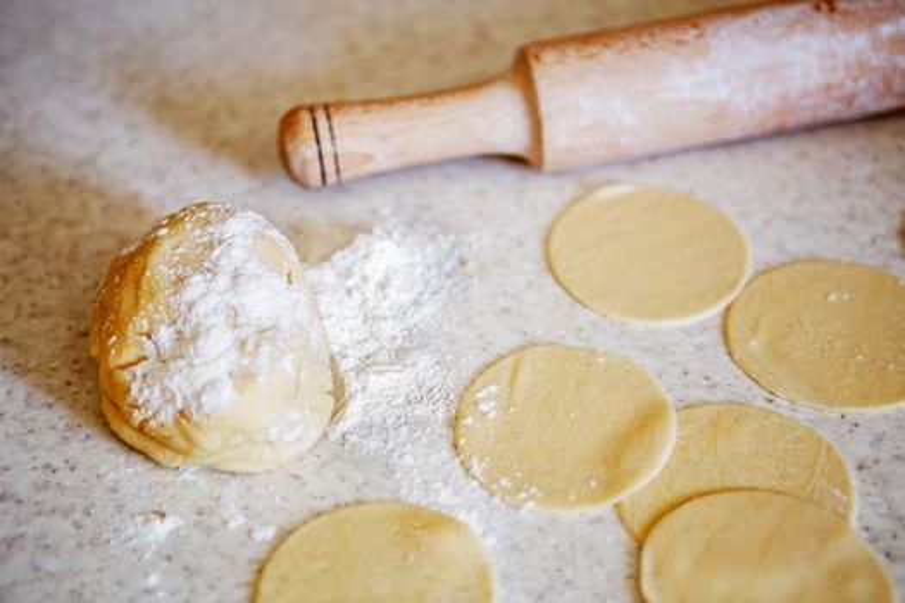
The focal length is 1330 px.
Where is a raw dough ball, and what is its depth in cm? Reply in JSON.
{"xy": [212, 345], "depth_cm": 42.1}
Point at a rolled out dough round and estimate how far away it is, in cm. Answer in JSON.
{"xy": [742, 464], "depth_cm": 43.7}
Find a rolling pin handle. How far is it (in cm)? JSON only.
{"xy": [407, 131], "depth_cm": 51.5}
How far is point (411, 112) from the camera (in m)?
0.515
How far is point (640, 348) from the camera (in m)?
0.474
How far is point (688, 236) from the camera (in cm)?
51.0
